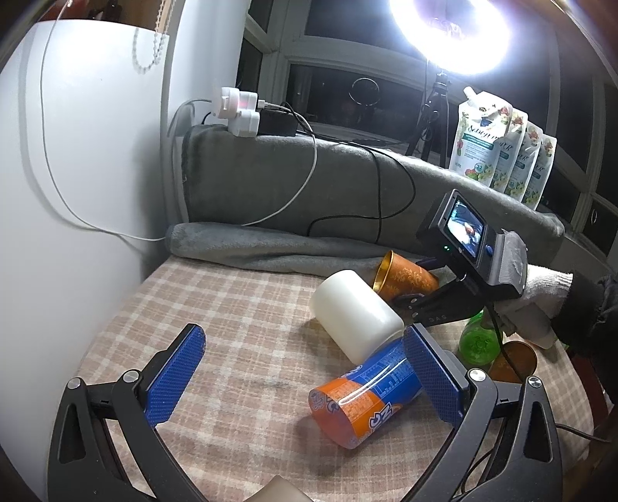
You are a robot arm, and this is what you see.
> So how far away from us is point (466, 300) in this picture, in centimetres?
18.1cm.
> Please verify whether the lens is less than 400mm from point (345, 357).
Yes.
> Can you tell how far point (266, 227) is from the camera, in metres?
0.383m.
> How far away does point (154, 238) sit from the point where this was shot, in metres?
0.370m.
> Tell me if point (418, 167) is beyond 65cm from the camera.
No.
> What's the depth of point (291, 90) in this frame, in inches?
35.1in.
